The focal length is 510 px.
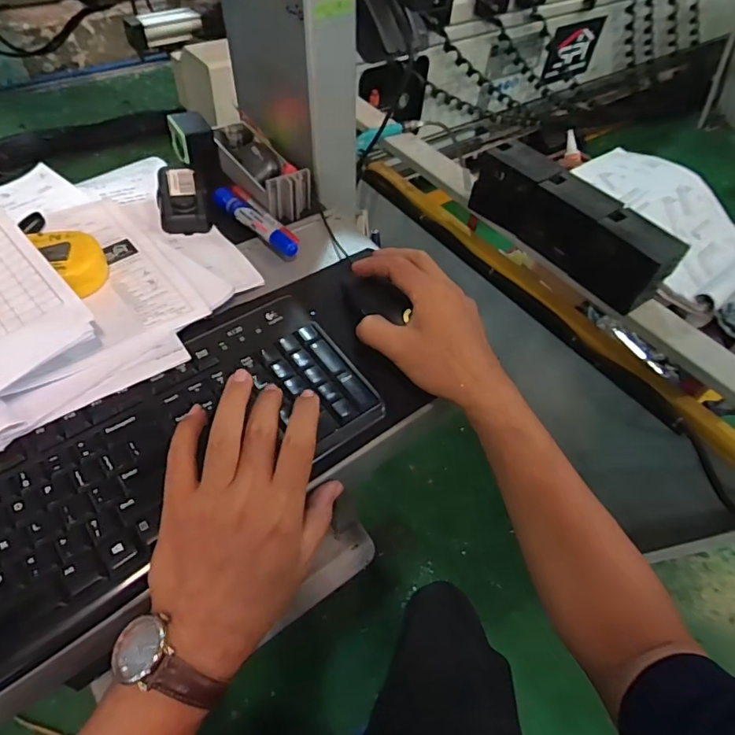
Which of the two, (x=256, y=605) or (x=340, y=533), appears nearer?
(x=256, y=605)

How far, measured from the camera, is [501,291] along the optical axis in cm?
127.3

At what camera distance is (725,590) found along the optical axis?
135.9 cm

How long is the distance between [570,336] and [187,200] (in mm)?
874

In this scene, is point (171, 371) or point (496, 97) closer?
point (171, 371)

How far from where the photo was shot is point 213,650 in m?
0.294

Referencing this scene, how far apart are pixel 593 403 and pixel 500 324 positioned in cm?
32.5

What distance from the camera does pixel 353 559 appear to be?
4.176 ft

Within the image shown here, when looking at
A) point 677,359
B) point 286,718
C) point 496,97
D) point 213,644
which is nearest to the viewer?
point 213,644

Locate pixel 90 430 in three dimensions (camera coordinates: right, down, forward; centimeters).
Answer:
(-19.7, 4.5, 36.3)

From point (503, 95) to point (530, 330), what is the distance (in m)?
1.644

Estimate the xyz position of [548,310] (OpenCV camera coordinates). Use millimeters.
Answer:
(411, -129, 1153)

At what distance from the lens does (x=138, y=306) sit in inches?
16.85

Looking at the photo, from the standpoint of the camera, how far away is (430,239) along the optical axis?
1490mm

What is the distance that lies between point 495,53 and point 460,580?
213.6 cm

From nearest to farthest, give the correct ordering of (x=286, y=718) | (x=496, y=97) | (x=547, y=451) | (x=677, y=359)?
(x=547, y=451)
(x=677, y=359)
(x=286, y=718)
(x=496, y=97)

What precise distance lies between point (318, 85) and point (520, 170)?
2.246 ft

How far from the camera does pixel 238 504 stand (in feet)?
1.026

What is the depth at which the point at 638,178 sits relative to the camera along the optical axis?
1.183 metres

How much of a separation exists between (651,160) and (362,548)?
1195 millimetres

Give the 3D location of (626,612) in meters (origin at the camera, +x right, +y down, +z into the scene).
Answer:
(0.196, 0.186, 0.387)

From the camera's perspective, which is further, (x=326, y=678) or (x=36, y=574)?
(x=326, y=678)

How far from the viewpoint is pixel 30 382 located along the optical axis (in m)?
0.370
